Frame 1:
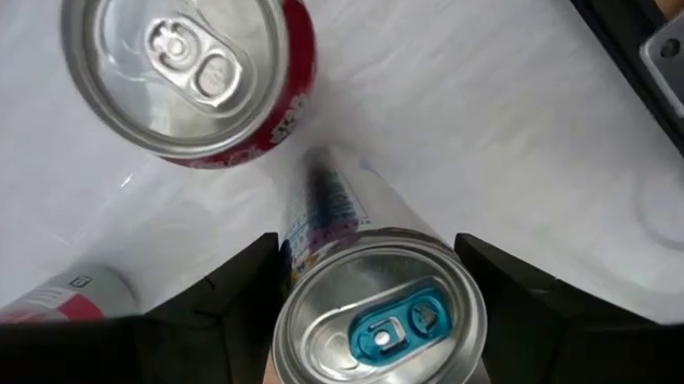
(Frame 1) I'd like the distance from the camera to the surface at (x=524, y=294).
About 0.073 m.
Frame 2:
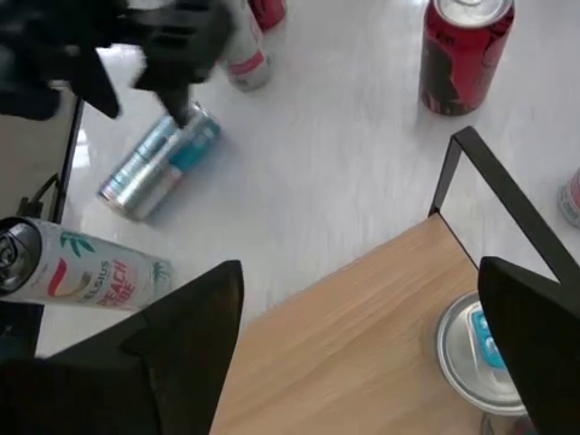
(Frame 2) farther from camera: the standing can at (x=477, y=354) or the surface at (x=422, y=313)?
The surface at (x=422, y=313).
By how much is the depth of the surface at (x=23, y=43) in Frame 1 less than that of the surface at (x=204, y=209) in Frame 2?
0.228 m.
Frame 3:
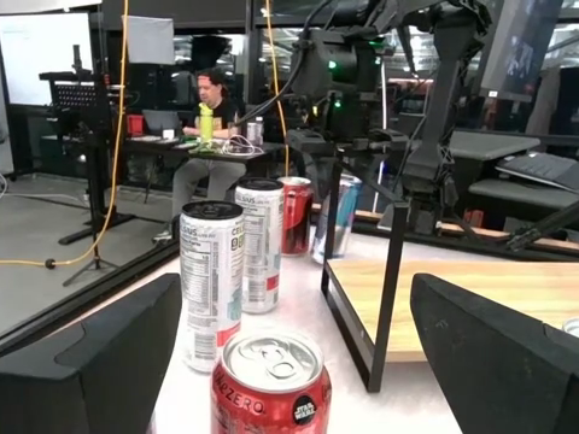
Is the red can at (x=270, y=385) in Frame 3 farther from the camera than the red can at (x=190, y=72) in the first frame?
Yes.
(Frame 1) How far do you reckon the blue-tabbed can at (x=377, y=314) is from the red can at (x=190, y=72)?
About 0.072 m.
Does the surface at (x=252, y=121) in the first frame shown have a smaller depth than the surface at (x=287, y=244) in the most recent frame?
Yes.
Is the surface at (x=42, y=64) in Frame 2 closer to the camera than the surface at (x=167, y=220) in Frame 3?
Yes.
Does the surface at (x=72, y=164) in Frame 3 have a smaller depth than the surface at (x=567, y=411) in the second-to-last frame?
No.
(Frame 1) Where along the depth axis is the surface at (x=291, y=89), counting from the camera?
About 0.090 m.
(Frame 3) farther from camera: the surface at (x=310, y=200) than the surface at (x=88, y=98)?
No.
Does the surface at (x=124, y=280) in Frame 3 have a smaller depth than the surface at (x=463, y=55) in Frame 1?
No.
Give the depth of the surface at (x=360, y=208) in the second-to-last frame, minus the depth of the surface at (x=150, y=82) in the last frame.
-3.073 m.
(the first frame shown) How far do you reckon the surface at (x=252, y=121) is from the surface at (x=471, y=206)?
About 0.166 m.
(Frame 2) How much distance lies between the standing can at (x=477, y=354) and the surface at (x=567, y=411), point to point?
About 0.093 m.
